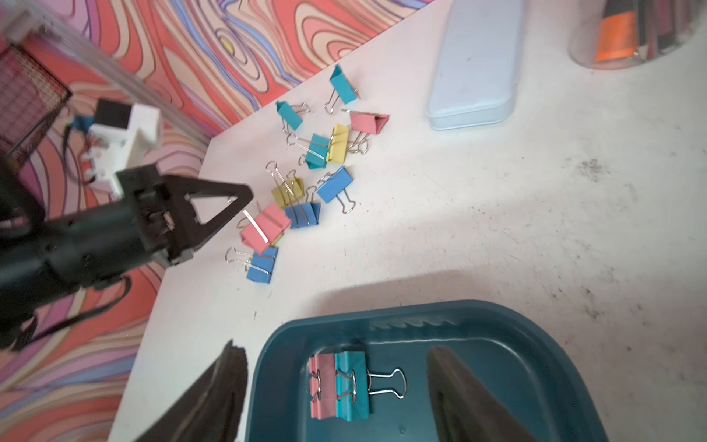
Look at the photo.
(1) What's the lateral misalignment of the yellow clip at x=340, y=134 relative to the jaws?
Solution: 0.5 centimetres left
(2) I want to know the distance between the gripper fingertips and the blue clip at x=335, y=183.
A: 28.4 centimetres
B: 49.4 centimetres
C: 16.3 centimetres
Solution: A
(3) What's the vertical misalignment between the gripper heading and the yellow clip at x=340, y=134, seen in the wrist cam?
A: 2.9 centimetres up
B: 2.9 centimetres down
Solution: A
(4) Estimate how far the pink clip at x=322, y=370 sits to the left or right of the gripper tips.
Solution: 2.0 centimetres left
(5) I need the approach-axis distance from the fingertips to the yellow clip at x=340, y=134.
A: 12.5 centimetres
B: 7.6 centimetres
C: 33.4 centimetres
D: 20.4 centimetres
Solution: C
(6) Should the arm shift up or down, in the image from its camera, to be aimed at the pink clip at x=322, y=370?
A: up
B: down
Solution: B
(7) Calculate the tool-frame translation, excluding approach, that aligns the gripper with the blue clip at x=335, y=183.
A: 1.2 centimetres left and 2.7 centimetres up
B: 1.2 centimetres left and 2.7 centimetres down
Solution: B
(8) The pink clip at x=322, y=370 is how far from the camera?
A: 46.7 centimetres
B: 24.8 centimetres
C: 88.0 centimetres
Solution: B
